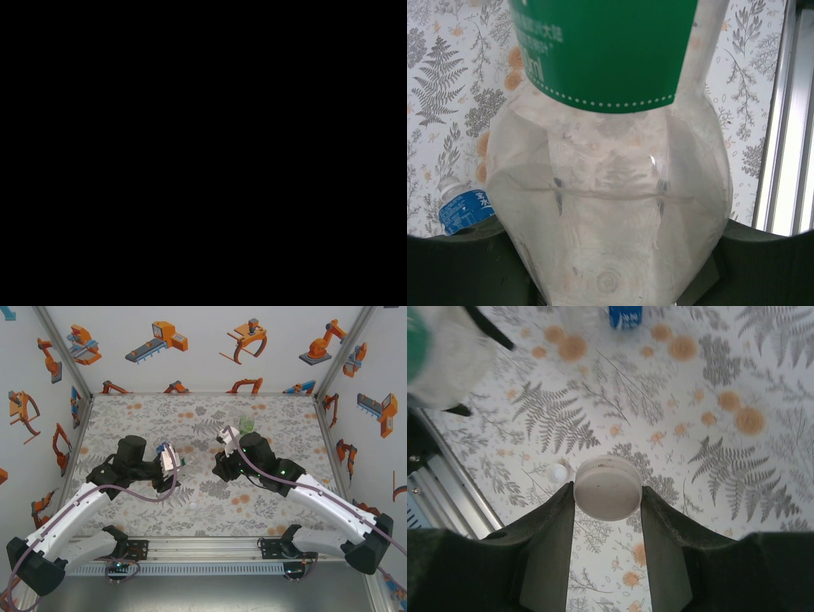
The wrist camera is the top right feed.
Question: Are the camera and the spot at column 476, row 212 separated by more than 0.66m? Answer yes or no.
Answer: no

Question: Need the farther of the spot at column 435, row 10 and the spot at column 514, row 294 from the camera.
Answer: the spot at column 435, row 10

Question: distance the spot at column 476, row 212 and the spot at column 435, row 10
(Unit: m)
Answer: about 0.378m

Question: Given 0.043m, is the spot at column 488, row 278 nearer the camera than that? Answer yes or no.
Answer: no

Question: Roughly how far is the spot at column 740, row 125 from the spot at column 733, row 172 in the actual scene (m)?
Answer: about 0.064m

Question: How far back from the lens is the spot at column 740, row 125 (m)?
Answer: about 0.327m

Question: please estimate depth for the spot at column 733, row 172
(Unit: m)
Answer: about 0.318m

Question: How far off is the spot at column 765, row 126 from the spot at column 514, row 294 (m)?
Answer: about 0.348m

